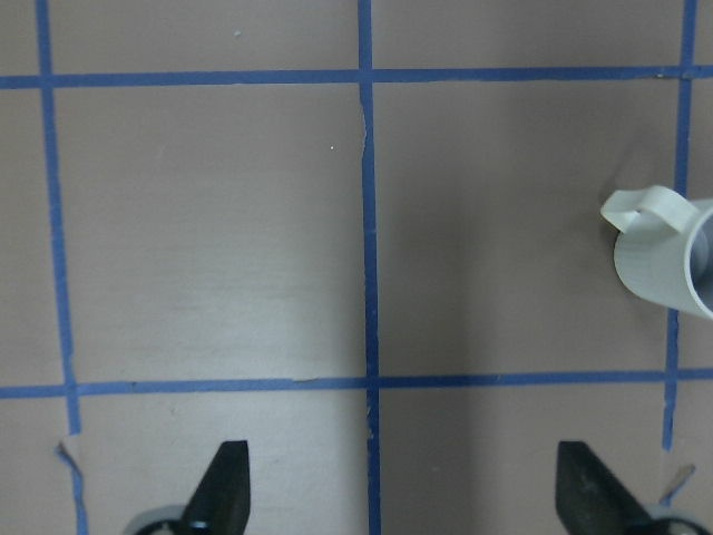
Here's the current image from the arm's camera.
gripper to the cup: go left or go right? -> Right.
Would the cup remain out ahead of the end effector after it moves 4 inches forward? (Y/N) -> Y.
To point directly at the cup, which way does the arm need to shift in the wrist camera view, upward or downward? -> Up.
